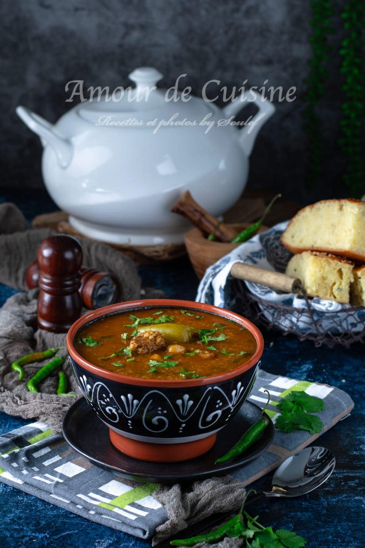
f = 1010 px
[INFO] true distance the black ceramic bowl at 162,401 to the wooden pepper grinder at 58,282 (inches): 12
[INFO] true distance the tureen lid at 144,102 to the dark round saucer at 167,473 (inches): 25
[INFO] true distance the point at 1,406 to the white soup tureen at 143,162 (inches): 18
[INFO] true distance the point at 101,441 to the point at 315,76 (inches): 37
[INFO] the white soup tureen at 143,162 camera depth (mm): 1270
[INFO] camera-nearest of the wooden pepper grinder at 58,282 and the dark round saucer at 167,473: dark round saucer
